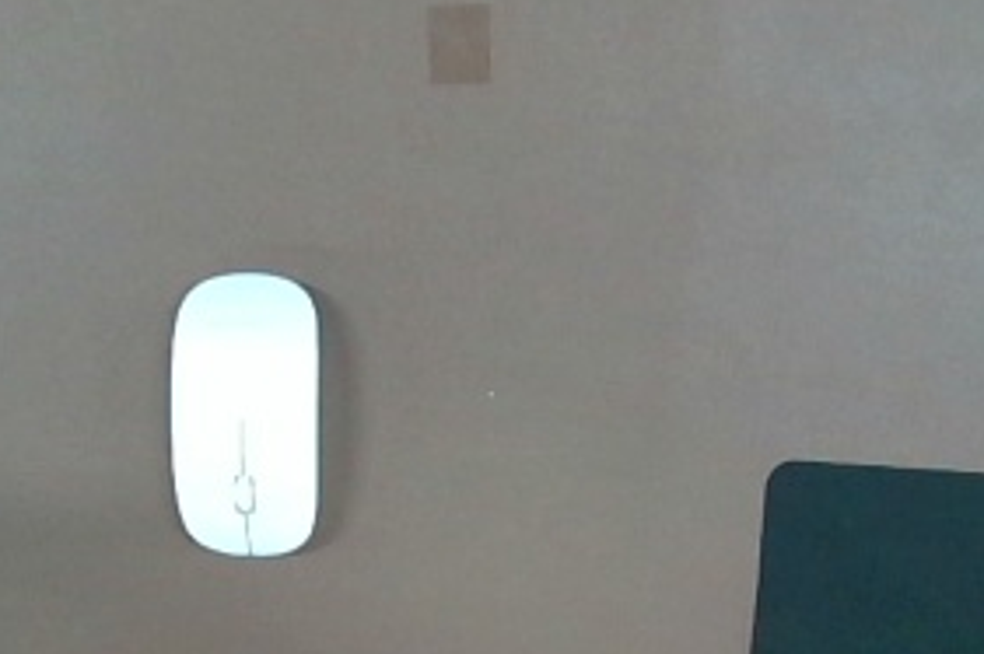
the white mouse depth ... 53.6 cm
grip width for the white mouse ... 5.8 cm
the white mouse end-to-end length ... 11.2 cm
